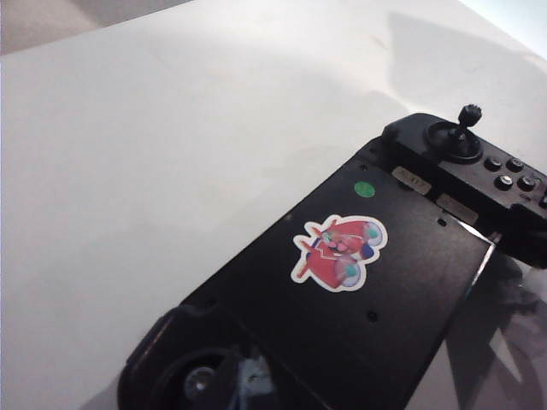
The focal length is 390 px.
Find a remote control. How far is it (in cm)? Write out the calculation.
Position in the image: (329, 313)
Edge pixels: (274, 223), (414, 388)
Size in the image = √((414 − 274)² + (388 − 223)²) = 216 px
True size ≈ 8.0 cm
Distance from the camera = focal length × true size ÷ size in the image = 390 × 8.0 ÷ 216 = 14.4 cm
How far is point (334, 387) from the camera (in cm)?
12.9
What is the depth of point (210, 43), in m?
0.266
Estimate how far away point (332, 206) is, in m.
0.179
